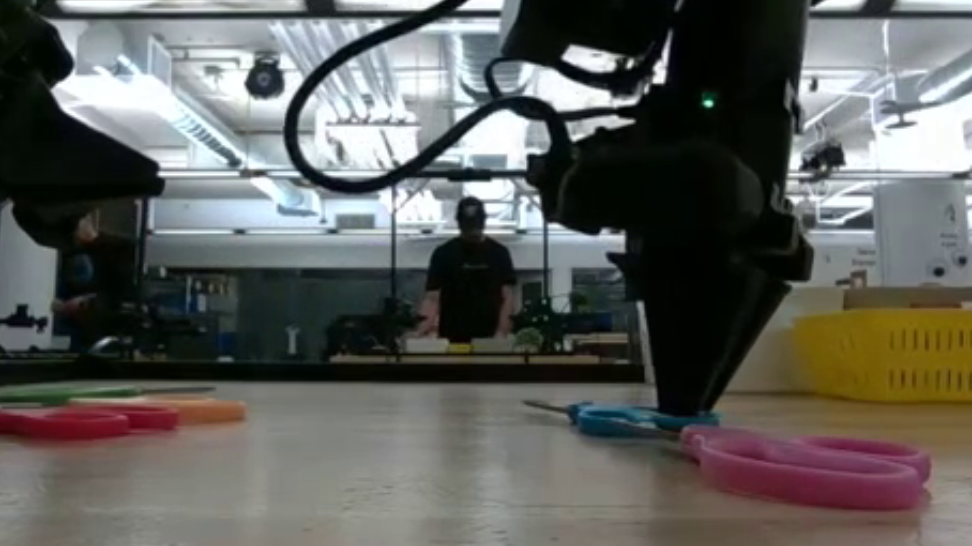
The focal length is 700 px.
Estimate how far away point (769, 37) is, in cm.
28.1
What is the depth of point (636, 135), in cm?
30.1
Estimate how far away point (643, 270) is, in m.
0.29
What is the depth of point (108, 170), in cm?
39.1
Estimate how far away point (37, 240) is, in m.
0.47
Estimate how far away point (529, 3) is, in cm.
27.7
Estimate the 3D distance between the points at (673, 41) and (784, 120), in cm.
5.9
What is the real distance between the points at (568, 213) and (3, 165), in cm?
31.0
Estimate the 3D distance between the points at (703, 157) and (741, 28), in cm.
9.3
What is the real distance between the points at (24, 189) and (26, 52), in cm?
8.1
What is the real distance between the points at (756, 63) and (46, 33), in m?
0.40
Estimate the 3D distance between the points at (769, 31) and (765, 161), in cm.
5.3
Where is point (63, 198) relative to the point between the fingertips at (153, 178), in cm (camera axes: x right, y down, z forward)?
-5.4, 1.1, 0.1
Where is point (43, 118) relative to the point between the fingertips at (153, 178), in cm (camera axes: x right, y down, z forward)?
-4.8, -3.0, -2.6
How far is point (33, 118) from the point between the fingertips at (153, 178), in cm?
6.7
